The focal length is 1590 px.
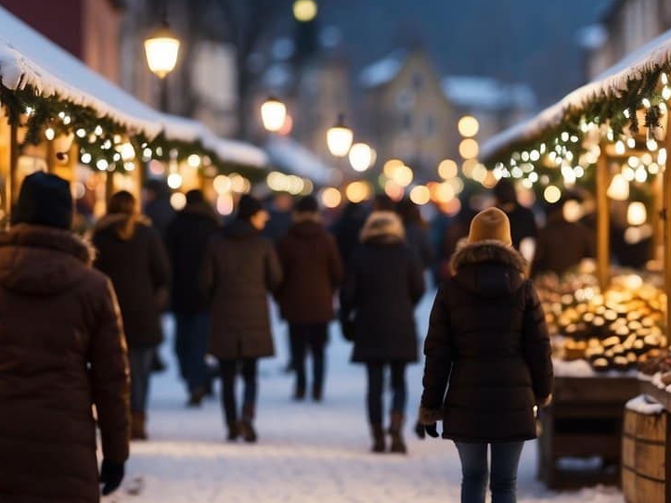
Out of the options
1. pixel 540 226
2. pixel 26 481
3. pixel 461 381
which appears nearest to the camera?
pixel 26 481

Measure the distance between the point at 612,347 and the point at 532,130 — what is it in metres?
2.49

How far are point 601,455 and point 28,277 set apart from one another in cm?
685

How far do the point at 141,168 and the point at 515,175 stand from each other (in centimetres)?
568

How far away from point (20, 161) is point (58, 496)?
448 inches

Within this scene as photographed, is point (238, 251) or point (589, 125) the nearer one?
point (589, 125)

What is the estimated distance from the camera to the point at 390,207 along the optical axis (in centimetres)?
1593

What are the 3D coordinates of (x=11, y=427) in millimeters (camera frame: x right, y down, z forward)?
(-1167, 634, 5703)

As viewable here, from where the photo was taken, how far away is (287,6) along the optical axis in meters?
48.2

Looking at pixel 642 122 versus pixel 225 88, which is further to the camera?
pixel 225 88

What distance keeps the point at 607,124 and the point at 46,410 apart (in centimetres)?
581

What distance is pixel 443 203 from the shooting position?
208ft

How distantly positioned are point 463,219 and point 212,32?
27712mm

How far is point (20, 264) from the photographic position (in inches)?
227

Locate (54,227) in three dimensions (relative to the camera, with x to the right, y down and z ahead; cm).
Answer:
(-105, -9, 590)

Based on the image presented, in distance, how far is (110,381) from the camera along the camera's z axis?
5.87 m

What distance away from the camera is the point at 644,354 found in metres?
11.8

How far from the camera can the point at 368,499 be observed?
11288mm

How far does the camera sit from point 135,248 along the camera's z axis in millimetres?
13589

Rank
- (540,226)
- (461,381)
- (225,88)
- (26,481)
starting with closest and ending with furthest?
1. (26,481)
2. (461,381)
3. (540,226)
4. (225,88)

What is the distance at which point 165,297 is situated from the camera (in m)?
14.5

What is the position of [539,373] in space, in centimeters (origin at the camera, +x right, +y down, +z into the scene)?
(103, 62, 814)

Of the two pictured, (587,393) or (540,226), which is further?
(540,226)
